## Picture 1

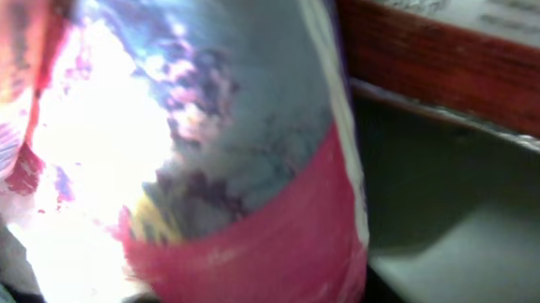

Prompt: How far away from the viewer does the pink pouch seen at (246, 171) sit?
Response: 5.5 centimeters

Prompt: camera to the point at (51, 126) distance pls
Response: 6.0 centimeters

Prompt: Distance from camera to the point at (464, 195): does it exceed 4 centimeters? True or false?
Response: true

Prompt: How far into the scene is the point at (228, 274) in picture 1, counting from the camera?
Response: 5.7 centimeters

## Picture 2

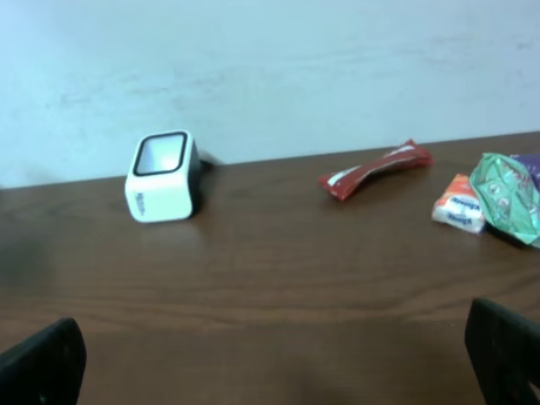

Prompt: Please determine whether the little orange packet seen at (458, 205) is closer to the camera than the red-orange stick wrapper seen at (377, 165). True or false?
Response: true

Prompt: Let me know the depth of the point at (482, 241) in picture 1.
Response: 10.7 centimeters

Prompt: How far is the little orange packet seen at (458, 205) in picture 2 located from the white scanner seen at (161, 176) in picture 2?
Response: 35.7 centimeters

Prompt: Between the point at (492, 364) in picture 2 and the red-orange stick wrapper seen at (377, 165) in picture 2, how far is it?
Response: 43.5 centimeters

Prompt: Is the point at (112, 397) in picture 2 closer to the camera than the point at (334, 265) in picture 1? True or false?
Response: false

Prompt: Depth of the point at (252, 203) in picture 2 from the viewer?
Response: 53.2 centimeters

